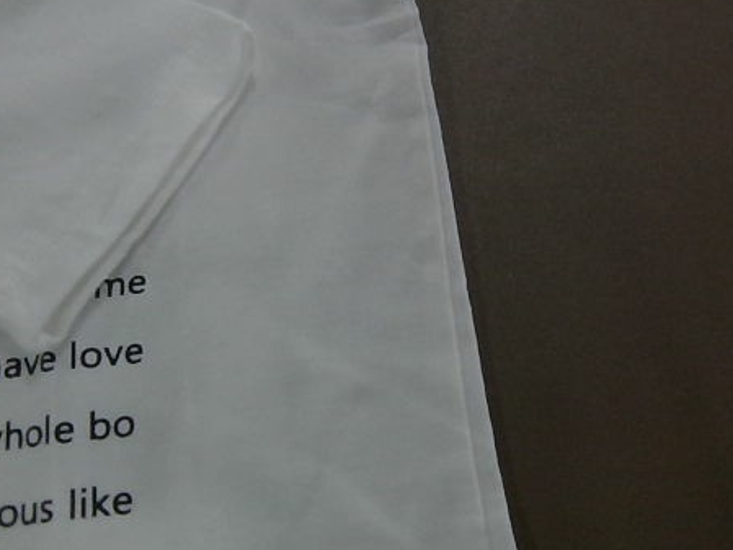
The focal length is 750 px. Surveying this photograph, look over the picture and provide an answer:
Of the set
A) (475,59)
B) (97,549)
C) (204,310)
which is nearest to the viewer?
(97,549)

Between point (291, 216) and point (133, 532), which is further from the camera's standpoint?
point (291, 216)

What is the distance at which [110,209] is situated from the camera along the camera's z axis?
24.9 cm

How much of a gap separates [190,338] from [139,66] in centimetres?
10.2

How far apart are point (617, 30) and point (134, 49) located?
0.555 feet

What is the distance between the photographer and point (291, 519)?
21.8 cm

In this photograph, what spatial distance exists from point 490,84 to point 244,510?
0.16 m

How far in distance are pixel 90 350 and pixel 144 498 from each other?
0.05 meters

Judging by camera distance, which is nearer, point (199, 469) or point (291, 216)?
point (199, 469)

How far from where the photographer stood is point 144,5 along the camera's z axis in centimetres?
27.5

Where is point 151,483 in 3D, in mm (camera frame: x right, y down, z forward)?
(-64, 62, 223)

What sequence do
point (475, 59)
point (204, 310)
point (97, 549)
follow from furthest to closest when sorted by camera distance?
point (475, 59) > point (204, 310) > point (97, 549)

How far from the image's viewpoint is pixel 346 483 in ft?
0.72

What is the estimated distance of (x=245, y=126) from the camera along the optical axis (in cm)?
25.9

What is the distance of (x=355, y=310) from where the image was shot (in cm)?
23.7

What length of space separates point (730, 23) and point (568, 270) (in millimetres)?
106

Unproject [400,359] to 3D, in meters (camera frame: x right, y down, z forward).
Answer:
(0.010, 0.026, 0.231)

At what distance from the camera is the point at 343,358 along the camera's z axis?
23.2 centimetres

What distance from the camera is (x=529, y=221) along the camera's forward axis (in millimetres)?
242

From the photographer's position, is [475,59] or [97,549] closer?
[97,549]

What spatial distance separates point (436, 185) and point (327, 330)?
2.36 inches

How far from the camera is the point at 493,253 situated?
0.24 m

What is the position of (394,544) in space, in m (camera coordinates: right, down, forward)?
(0.008, 0.076, 0.213)
